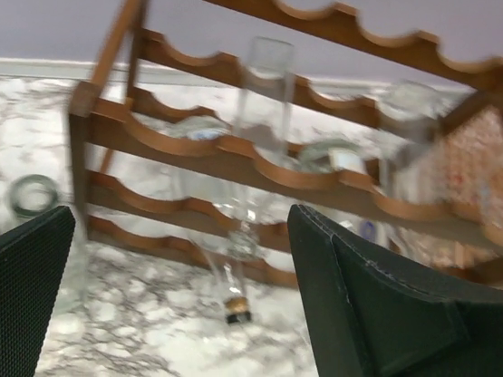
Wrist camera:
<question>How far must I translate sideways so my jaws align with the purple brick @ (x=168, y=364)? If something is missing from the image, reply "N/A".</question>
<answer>N/A</answer>
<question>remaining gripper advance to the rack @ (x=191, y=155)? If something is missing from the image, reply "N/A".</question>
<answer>108 mm</answer>
